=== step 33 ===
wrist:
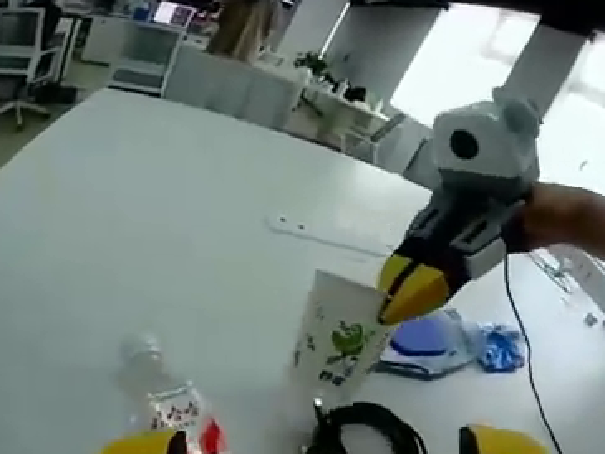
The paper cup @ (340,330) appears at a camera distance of 0.22 m.
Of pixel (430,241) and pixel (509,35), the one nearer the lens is pixel (430,241).
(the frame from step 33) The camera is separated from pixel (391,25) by 5.02 m.
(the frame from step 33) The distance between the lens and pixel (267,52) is 4.11 m.
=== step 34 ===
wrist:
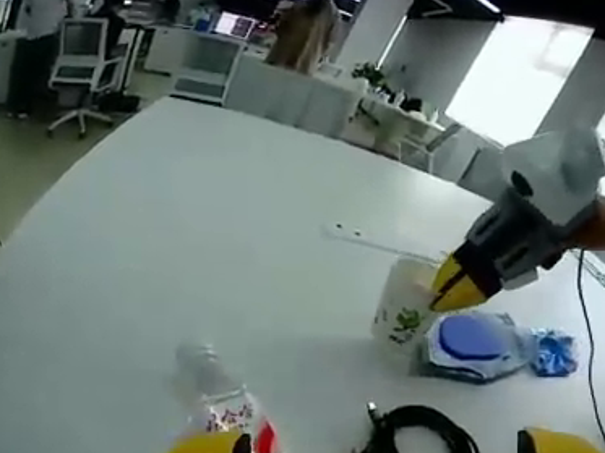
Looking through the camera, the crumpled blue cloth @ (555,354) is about 0.42 m away.
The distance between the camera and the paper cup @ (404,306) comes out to 0.29 m.
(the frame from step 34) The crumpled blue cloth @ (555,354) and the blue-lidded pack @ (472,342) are 0.20 m apart.
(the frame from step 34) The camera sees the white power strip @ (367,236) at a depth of 0.58 m.
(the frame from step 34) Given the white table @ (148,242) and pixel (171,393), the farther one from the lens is the white table @ (148,242).
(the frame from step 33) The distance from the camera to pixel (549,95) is 2.36 m.
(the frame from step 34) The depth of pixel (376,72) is 3.43 m.
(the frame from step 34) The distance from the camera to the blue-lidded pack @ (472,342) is 0.39 m.
